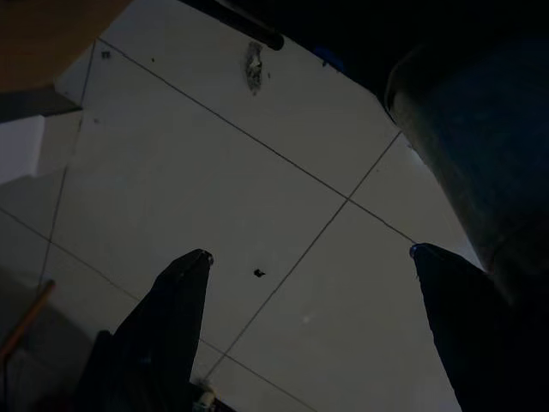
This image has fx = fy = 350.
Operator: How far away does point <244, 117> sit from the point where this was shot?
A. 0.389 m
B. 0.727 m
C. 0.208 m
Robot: B
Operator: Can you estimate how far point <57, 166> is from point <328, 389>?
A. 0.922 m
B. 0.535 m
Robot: A
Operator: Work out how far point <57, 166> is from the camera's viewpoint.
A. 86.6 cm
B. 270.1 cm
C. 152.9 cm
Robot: A
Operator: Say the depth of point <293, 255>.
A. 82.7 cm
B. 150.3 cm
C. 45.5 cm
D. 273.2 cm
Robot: A
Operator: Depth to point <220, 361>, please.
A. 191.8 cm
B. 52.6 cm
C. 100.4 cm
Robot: C
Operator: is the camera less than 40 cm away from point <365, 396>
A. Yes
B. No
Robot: B
